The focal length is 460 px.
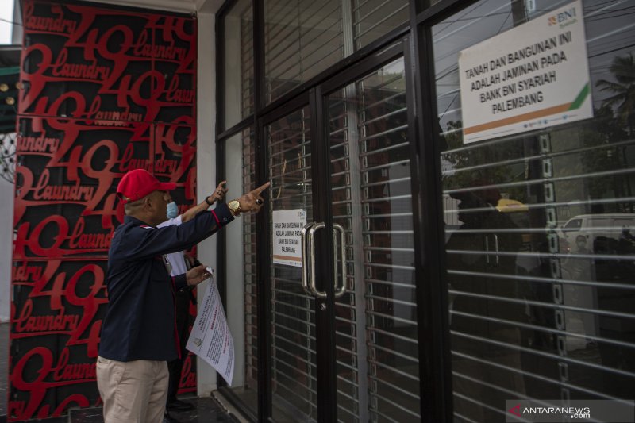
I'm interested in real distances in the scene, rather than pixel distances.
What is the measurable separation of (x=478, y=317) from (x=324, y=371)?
3.98 ft

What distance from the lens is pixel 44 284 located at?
4.29 m

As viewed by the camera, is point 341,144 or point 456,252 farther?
point 341,144

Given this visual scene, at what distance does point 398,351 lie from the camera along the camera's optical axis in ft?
7.58

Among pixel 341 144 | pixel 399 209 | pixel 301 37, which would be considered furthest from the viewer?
pixel 301 37

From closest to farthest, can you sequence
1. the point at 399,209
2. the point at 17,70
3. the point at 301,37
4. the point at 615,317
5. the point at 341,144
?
1. the point at 615,317
2. the point at 399,209
3. the point at 341,144
4. the point at 301,37
5. the point at 17,70

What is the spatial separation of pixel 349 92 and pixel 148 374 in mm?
1897

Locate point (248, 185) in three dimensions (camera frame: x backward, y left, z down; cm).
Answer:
(-454, 67, -26)

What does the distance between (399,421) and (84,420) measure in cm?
312

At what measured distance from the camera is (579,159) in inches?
60.4

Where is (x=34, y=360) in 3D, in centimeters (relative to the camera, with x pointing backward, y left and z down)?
(-424, 259, 137)

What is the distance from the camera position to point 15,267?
4238 millimetres

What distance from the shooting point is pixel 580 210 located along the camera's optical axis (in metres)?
1.53

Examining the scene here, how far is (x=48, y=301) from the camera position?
14.1 feet

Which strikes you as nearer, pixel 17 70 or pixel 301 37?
pixel 301 37

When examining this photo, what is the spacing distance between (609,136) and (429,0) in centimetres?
105

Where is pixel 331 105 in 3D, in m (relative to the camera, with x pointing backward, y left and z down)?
(-2.84, -0.09, -0.65)

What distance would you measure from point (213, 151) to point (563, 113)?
154 inches

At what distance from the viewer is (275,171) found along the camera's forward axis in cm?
359

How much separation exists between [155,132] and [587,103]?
13.8 ft

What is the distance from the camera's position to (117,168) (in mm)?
4617

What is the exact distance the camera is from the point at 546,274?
161 cm

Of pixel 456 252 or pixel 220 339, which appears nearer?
pixel 456 252
